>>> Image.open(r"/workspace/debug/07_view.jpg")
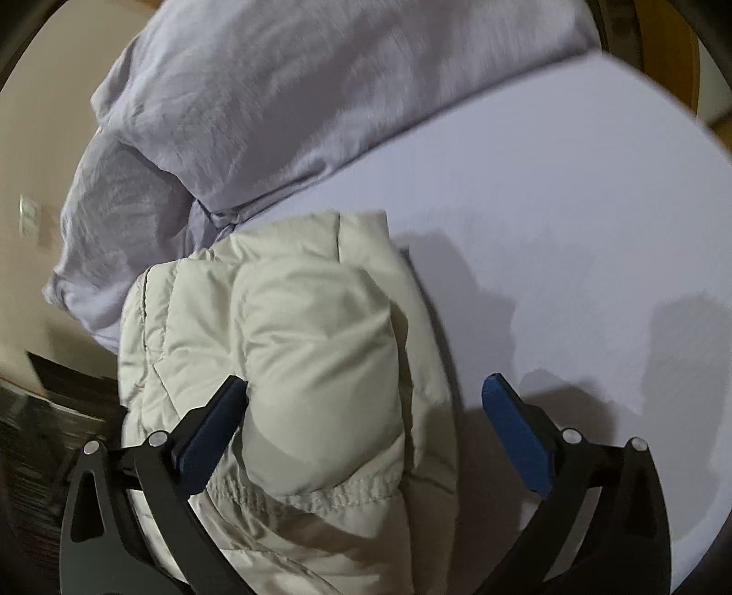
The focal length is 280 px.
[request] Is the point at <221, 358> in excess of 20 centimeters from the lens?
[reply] no
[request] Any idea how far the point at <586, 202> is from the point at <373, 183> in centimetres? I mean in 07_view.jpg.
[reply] around 16.7 centimeters
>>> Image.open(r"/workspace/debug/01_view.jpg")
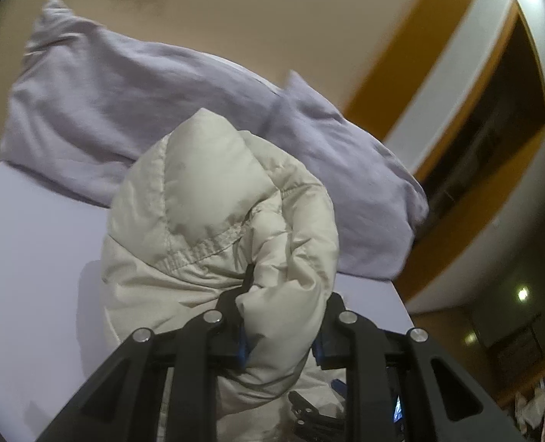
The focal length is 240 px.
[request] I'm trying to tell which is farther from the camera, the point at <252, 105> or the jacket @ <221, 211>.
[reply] the point at <252, 105>
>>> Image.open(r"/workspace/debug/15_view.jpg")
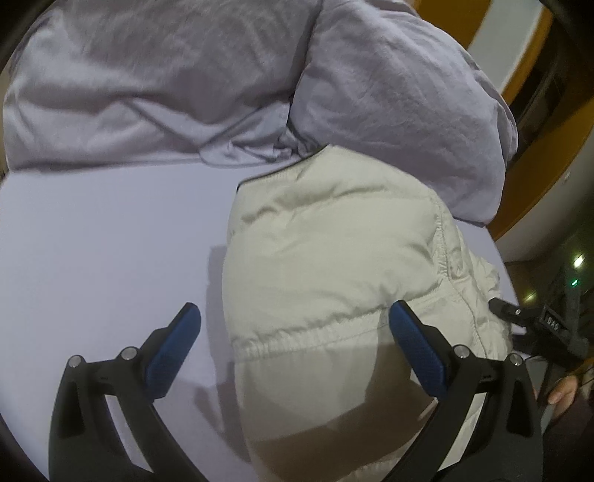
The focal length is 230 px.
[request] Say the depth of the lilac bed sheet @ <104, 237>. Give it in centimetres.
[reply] around 16.3 centimeters
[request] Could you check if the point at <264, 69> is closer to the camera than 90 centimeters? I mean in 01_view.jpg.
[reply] yes
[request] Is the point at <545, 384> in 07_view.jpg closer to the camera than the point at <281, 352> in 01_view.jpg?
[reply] no
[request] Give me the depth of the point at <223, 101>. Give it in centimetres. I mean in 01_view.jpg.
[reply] around 36.9 centimeters
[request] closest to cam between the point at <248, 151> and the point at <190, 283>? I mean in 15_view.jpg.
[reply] the point at <190, 283>
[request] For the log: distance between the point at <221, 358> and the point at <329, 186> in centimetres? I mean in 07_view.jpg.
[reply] around 20.0 centimeters
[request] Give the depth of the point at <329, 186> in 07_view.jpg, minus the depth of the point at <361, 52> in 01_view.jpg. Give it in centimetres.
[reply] -15.8 centimeters
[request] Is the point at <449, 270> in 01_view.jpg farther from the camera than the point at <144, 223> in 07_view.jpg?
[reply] yes
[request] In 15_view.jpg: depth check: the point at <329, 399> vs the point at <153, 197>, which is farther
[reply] the point at <153, 197>
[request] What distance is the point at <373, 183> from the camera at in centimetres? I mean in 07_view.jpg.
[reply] around 22.6 centimeters
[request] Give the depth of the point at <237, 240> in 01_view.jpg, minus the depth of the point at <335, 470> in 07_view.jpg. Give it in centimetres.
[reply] 4.4 centimeters
